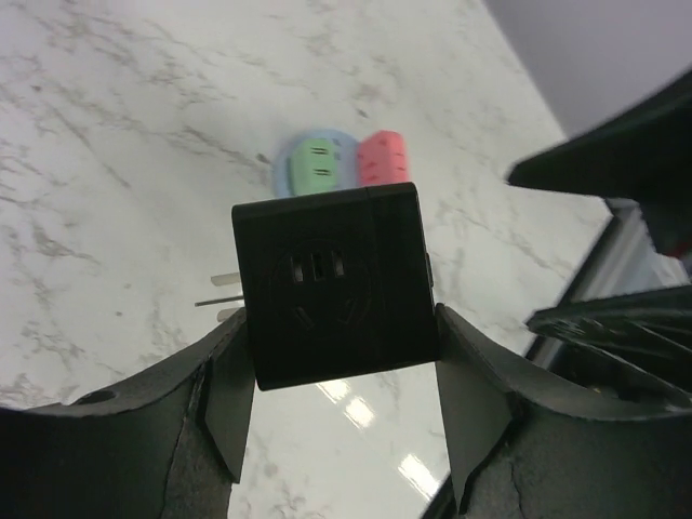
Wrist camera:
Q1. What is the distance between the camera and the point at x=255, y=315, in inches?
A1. 5.0

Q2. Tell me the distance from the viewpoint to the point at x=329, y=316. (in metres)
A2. 0.129

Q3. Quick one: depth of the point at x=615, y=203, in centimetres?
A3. 69.8

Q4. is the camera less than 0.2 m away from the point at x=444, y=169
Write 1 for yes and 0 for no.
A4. 0

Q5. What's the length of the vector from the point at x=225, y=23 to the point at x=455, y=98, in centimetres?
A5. 28.2

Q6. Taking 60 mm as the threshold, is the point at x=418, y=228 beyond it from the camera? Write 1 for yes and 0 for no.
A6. 1

